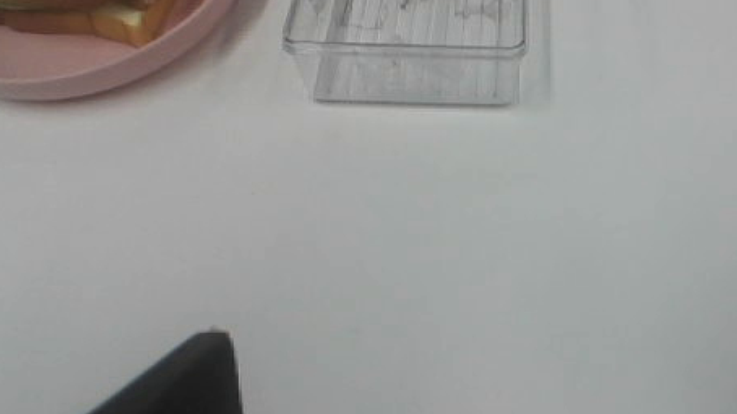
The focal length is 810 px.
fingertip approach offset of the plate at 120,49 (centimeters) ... 39.0
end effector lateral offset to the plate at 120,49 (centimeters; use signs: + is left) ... 21.2
